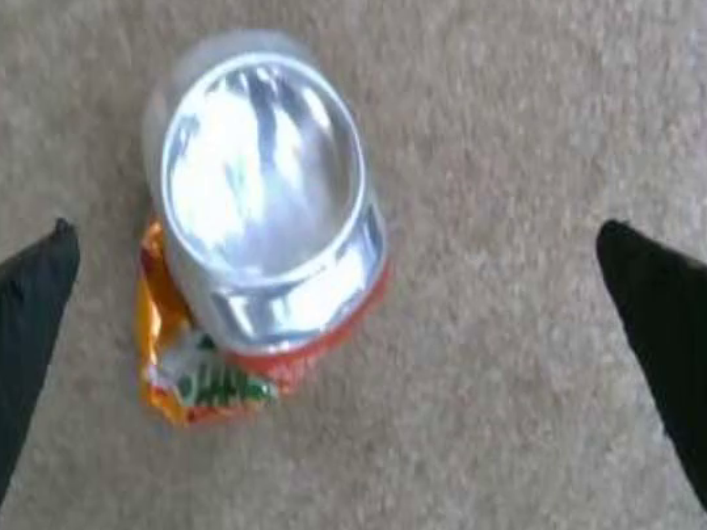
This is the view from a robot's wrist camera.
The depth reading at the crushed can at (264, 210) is 151 mm.
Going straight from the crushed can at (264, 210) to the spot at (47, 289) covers 56 mm.
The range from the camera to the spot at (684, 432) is 107 mm.
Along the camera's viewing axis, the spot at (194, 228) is 145 mm out.
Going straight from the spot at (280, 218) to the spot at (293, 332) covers 21 mm.
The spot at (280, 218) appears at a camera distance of 152 mm.
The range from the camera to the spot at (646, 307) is 115 mm.
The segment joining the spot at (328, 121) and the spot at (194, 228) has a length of 38 mm.
